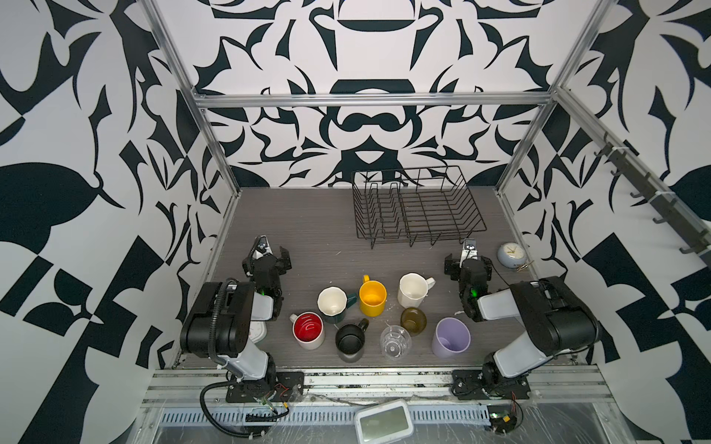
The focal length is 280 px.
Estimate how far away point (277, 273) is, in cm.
76.4
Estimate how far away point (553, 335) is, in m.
0.46
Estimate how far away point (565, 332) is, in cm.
46.0
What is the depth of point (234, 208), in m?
1.21
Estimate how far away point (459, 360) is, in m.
0.80
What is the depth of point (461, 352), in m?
0.70
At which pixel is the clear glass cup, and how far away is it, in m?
(396, 340), 0.830 m
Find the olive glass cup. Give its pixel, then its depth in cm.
(414, 320), 85.9 cm
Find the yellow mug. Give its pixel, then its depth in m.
(372, 295), 0.902 m
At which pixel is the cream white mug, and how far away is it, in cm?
(413, 288), 88.8 cm
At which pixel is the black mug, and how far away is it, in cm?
(350, 339), 82.7 cm
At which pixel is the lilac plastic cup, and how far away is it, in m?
(453, 337), 0.795 m
